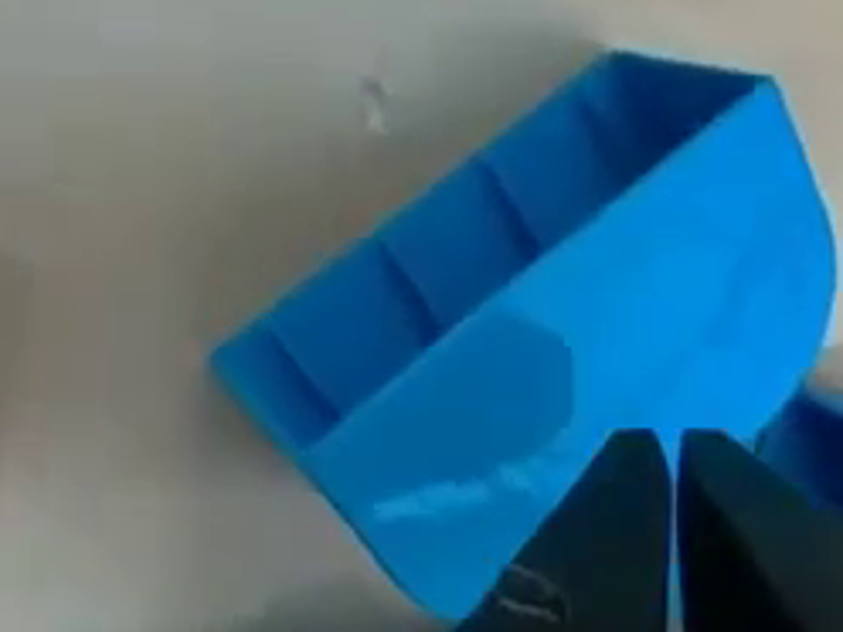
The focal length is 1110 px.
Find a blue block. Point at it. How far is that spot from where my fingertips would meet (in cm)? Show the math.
Where the fingertips would meet: pixel (695, 486), depth ≈ 10.9 cm
Blue block: pixel (586, 300), depth ≈ 11.4 cm
Ahead = object depth − fingertip depth = 11.4 − 10.9 = 0.5 cm
Right of the fingertips ≈ -1.1 cm
Down from the fingertips ≈ -1.8 cm
Straight-line distance = √(ahead² + right² + down²) = √(0.5² + (-1.1)² + (-1.8)²) = 2.2 cm
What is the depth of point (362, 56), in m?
0.13
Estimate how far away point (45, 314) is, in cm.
11.6
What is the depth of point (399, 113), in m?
0.13
